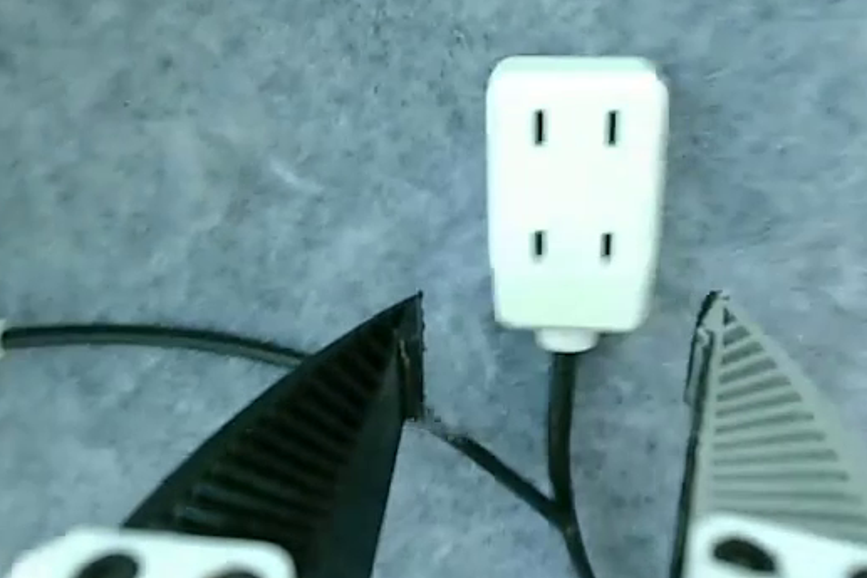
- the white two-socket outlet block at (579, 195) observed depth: 13 cm
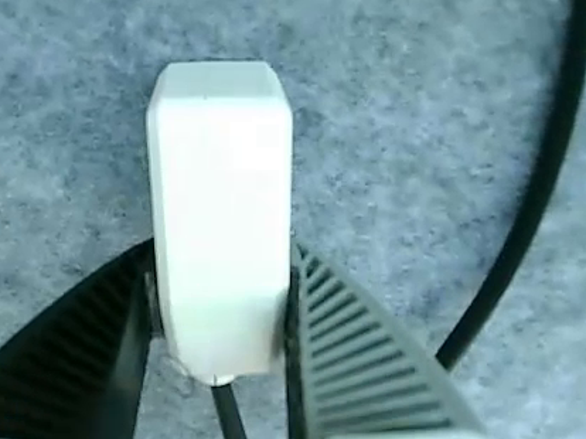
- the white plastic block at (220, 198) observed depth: 10 cm
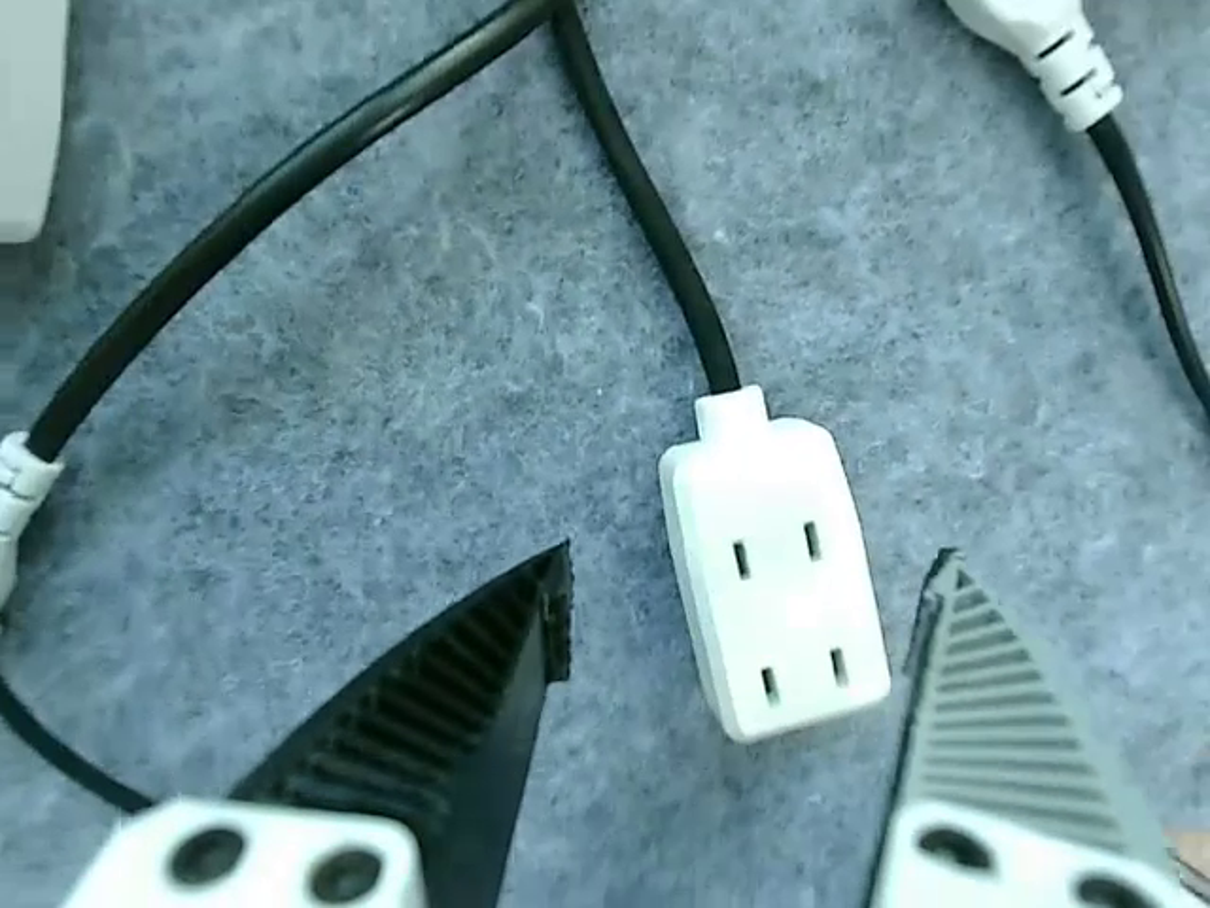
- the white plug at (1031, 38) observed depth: 14 cm
